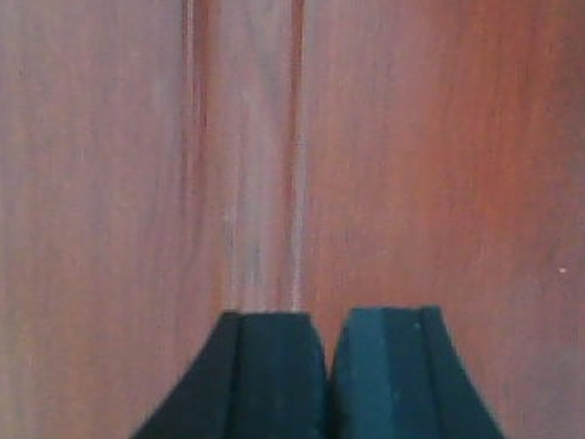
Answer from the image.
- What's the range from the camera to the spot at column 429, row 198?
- 46.2cm.
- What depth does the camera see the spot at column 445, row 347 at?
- 9.8cm.
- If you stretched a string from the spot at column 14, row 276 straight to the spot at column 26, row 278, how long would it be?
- 0.7cm.
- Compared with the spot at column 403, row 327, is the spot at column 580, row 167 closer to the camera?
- No.
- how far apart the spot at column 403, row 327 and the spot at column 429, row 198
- 36.7cm.
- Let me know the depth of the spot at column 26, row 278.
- 49.7cm.
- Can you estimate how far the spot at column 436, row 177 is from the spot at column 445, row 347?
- 36.4cm.
